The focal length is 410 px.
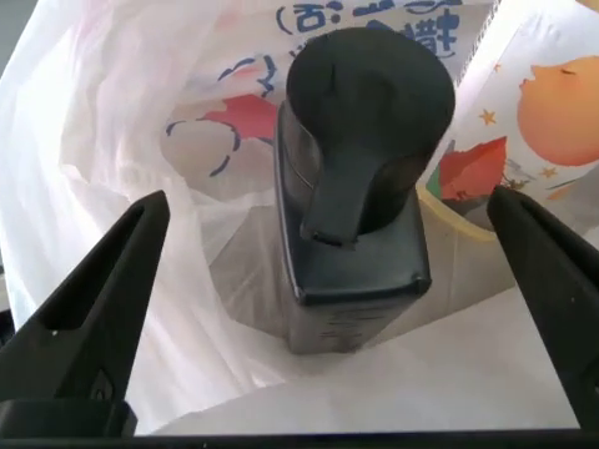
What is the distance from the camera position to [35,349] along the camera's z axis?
0.068 meters

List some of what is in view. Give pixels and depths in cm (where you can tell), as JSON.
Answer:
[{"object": "orange-printed label", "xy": [595, 112], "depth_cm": 11.8}, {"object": "dark bottle", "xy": [352, 187]}]

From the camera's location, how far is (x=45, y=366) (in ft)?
0.213

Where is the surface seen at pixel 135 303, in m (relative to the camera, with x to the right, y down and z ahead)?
(-0.038, 0.018, 0.094)

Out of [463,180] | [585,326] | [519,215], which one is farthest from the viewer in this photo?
[463,180]

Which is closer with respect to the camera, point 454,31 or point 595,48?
point 595,48

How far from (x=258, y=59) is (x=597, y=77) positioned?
15.9cm

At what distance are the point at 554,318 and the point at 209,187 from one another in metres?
0.168

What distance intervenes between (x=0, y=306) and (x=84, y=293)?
750mm

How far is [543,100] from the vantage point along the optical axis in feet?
0.401

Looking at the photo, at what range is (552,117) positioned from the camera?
12.5 centimetres

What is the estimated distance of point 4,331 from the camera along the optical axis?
660 millimetres

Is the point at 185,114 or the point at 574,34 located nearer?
the point at 574,34

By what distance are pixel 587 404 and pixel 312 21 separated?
20.7cm

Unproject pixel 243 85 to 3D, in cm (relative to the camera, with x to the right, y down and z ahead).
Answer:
(-3.1, -7.7, 22.3)

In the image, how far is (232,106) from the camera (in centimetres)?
22.3

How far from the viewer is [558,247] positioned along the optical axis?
0.300 feet

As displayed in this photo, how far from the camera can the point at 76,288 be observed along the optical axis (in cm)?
8.1
